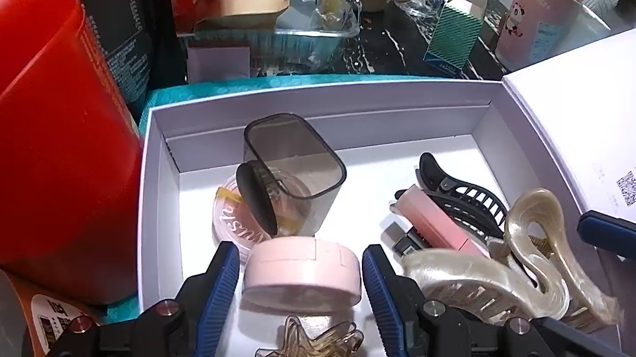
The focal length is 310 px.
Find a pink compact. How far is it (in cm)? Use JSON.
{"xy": [297, 274], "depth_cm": 10.4}
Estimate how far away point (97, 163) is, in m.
0.091
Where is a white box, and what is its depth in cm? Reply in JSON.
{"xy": [379, 127], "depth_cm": 18.3}
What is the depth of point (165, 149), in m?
0.153
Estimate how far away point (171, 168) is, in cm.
16.2
